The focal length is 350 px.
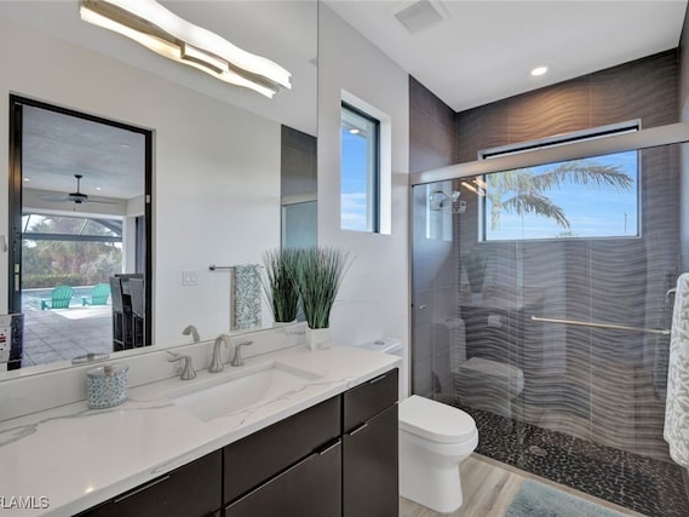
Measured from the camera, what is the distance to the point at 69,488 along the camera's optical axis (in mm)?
690

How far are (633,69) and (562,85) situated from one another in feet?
1.45

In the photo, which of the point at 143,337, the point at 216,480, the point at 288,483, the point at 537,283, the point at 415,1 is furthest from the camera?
the point at 537,283

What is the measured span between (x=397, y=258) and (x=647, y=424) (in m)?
1.80

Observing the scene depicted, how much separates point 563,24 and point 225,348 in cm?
266

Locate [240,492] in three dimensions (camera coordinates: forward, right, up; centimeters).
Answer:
(93, -28, -63)

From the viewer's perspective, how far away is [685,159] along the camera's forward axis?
5.62 ft

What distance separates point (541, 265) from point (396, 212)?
108 centimetres

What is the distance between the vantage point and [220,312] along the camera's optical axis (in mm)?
1539

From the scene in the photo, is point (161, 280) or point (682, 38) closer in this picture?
point (161, 280)

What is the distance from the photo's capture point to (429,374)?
2.72 m

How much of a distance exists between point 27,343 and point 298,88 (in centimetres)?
160

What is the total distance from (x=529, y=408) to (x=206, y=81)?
2786 millimetres

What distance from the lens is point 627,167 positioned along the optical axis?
1.99 m

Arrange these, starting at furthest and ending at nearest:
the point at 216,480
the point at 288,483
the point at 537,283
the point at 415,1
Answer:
1. the point at 537,283
2. the point at 415,1
3. the point at 288,483
4. the point at 216,480

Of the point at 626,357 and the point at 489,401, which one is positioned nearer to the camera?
the point at 626,357

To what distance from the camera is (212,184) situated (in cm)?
155

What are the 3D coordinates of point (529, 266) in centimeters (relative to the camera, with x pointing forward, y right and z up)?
(243, 132, -6)

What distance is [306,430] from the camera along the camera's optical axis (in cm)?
113

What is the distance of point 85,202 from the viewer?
3.91ft

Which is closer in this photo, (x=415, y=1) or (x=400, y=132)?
(x=415, y=1)

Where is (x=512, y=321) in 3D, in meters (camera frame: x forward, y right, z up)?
(2.49, 1.23, -0.46)

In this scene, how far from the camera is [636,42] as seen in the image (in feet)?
7.26
